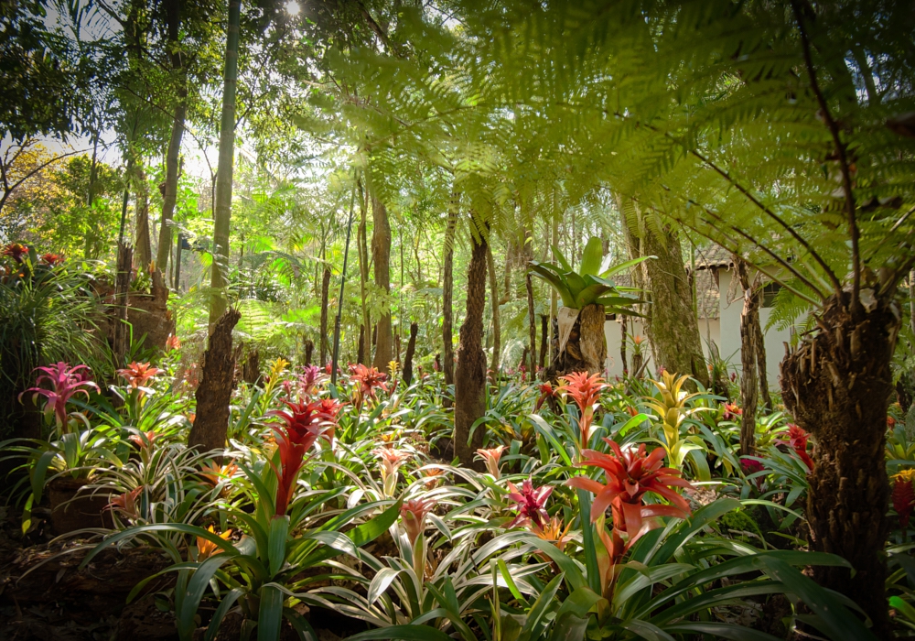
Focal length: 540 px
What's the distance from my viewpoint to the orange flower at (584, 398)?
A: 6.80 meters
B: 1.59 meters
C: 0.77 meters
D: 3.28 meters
B

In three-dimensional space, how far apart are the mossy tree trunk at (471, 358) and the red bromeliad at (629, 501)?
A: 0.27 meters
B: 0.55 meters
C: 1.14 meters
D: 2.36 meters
C

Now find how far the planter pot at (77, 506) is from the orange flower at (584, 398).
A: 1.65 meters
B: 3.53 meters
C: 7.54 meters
A

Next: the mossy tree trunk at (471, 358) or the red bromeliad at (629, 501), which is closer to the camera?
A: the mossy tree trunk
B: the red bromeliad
B

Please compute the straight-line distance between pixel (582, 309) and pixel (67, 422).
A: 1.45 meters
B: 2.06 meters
B

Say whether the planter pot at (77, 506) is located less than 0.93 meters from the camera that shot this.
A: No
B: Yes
A

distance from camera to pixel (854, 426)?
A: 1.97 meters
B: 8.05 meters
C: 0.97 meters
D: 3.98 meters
C

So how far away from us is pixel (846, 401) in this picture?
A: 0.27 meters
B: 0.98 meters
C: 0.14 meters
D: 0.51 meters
B

